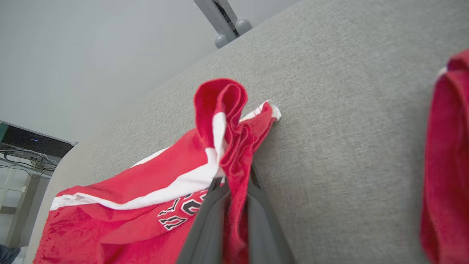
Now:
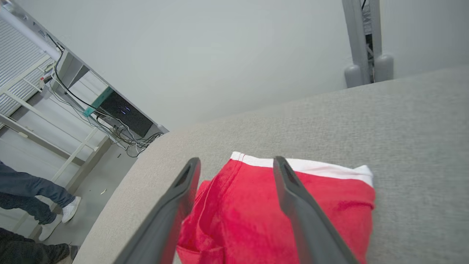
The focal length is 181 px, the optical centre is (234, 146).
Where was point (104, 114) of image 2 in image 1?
[10, 150]
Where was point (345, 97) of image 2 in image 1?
[180, 75]
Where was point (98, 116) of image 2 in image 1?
[6, 154]
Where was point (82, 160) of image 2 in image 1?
[12, 207]
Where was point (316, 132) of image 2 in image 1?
[155, 116]
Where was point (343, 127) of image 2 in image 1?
[170, 106]
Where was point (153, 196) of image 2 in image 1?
hidden
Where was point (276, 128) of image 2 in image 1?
[135, 120]
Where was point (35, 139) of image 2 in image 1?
out of view
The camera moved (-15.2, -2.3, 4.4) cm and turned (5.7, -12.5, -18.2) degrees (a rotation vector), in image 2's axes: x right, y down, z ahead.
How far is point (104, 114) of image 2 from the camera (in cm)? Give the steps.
In image 1: (10, 150)
Lens distortion: too large to triangulate
Estimated depth ≈ 128.4 cm
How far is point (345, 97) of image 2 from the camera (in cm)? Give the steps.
In image 1: (180, 75)
Lens distortion: small
With the camera's turn undone = (180, 75) rotated by (-5.7, 12.5, 18.2) degrees = (242, 90)
Shift in x = 242 - 345 = -103 px
Pixels from centre = 242 - 234 = 8 px
Depth = (focal length * move right - pixels from centre * move ahead) / shift = (181 * (-15.2) - 8 * 4.4) / (-103) = (-2751.2 - 35.2) / (-103) = -2786.4 / (-103) = 27.1 cm
